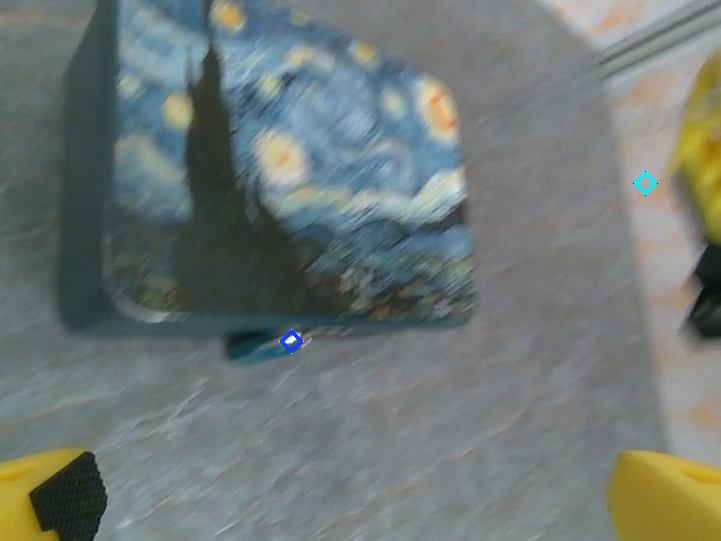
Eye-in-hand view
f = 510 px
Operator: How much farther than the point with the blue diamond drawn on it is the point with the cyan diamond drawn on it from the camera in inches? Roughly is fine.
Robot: ~18 inches
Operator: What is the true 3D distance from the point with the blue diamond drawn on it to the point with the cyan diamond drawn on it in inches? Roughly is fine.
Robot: ~25 inches
